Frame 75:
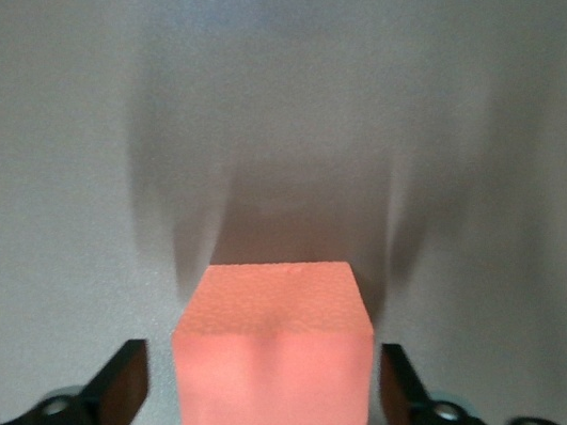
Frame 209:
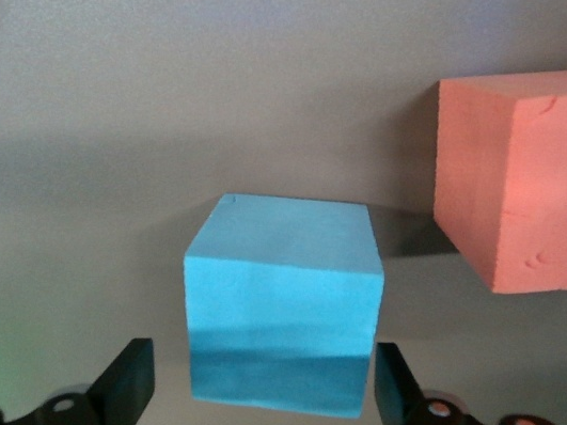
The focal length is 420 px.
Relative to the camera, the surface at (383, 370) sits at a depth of 138 mm.
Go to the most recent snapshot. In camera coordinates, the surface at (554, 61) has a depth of 151 mm.
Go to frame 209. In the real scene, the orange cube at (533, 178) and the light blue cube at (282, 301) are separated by 79 mm, point to point.
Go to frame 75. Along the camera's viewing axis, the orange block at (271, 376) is 121 mm out.
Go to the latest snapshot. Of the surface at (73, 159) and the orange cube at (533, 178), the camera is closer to the orange cube at (533, 178).
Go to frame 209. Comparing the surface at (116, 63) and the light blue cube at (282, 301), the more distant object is the surface at (116, 63).
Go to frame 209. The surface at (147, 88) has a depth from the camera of 160 mm.
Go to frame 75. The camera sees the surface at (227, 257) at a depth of 172 mm.
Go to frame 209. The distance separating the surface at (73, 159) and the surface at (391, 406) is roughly 154 mm.
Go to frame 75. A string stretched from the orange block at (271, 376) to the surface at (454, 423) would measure 50 mm.
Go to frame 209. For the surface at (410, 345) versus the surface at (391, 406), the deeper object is the surface at (410, 345).
